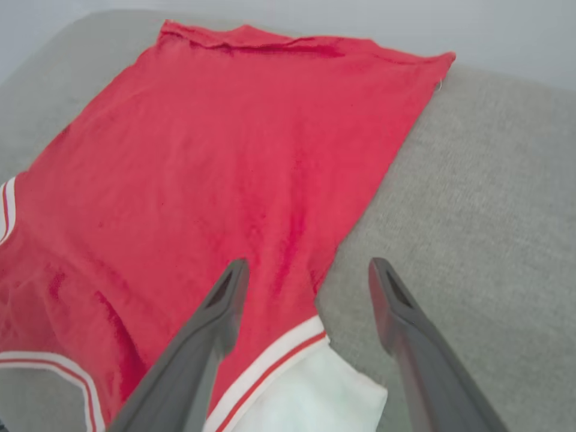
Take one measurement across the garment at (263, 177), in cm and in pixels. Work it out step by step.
Physical span ≈ 43.9 cm
Opposite edges: (35, 367), (411, 55)
Span in pixels = √((411 - 35)² + (367 - 55)²) = 489 px
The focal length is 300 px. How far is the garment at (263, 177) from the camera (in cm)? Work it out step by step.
Distance from the camera = focal length · physical span / span in pixels = 300 · 43.9 / 489 = 26.9 cm
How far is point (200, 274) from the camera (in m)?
0.23
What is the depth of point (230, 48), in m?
0.35
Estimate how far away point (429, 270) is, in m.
0.20
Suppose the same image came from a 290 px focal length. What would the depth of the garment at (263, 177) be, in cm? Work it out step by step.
Distance from the camera = focal length · physical span / span in pixels = 290 · 43.9 / 489 = 26.0 cm
